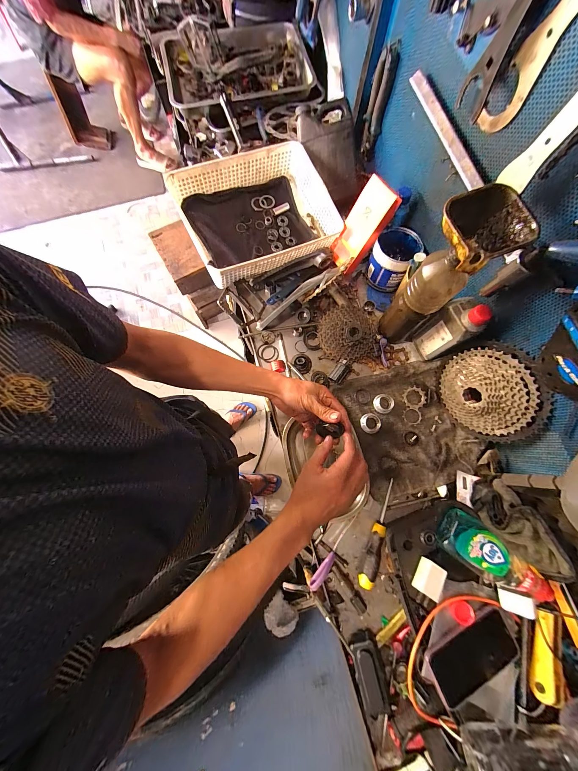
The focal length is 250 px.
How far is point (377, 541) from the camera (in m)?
0.49
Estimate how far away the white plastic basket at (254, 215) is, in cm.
59.3
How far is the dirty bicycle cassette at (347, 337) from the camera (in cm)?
57.4
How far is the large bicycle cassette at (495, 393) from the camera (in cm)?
47.4
